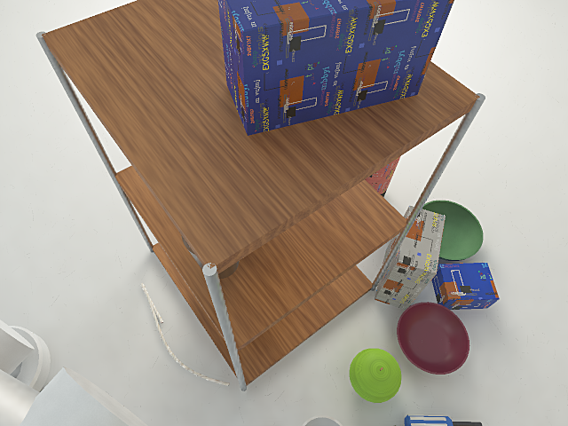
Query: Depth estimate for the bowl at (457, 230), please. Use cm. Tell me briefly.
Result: I'd say 83.6 centimetres.
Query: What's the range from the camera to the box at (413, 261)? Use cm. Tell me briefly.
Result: It's about 62.4 centimetres away.
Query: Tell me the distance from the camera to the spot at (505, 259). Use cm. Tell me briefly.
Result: 81.0 centimetres.
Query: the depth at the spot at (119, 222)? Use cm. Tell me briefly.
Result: The depth is 82.7 centimetres.
